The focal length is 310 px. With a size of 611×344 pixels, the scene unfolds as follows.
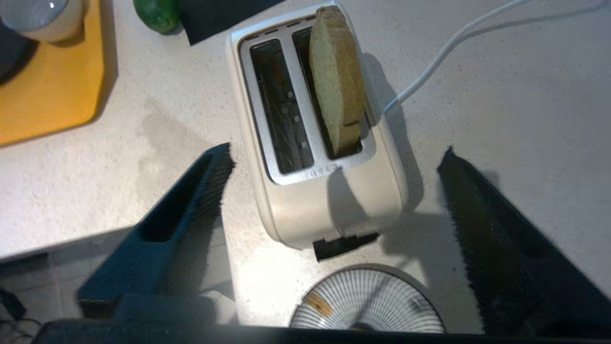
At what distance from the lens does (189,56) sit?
0.481 meters

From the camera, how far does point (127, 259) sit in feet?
0.229

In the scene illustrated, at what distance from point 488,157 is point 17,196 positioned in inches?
26.76

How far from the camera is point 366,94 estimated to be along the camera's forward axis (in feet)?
0.863

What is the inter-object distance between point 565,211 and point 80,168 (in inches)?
26.17

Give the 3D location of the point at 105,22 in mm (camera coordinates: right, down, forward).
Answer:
(-333, -247, 503)

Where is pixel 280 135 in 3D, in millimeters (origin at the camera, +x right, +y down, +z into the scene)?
(-24, -31, 268)

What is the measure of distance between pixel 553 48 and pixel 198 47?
1.682ft

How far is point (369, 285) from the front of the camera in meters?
0.366

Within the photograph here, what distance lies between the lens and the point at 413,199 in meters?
0.399

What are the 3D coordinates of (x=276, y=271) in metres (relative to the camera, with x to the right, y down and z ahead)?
(-0.041, 0.128, 0.399)

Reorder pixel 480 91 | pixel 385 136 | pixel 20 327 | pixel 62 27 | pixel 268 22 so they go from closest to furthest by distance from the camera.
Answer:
pixel 385 136
pixel 268 22
pixel 480 91
pixel 62 27
pixel 20 327

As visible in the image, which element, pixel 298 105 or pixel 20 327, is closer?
pixel 298 105

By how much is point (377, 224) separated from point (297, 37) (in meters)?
0.185

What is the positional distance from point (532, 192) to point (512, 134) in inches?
3.04

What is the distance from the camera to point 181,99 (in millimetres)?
467

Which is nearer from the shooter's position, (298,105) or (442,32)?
(298,105)

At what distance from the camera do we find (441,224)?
0.389 metres

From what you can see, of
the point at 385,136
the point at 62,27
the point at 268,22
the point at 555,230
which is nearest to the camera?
the point at 385,136

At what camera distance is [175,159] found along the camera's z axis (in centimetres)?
44.7

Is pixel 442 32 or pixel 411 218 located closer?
pixel 411 218

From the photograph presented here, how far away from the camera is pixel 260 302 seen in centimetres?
39.3

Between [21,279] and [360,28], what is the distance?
166.2 centimetres
